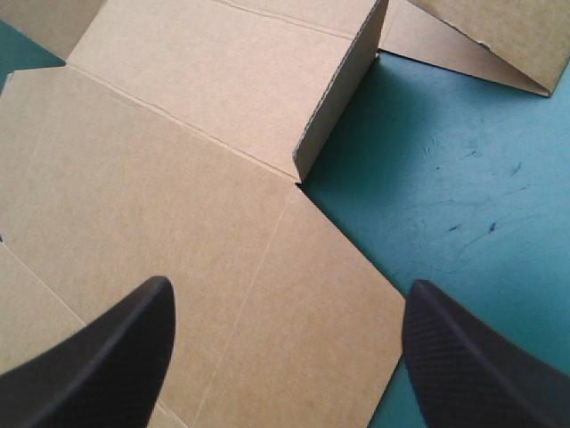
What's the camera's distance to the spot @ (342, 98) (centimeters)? 25.2
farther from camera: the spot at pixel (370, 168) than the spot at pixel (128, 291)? No
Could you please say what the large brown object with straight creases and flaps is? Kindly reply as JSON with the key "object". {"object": "partly unfolded cardboard box"}
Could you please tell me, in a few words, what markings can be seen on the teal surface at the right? Dark smudges and scuffs
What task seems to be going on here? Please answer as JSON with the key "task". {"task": "folding or unfolding a cardboard box"}
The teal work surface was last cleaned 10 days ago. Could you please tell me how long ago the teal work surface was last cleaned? 10 days ago
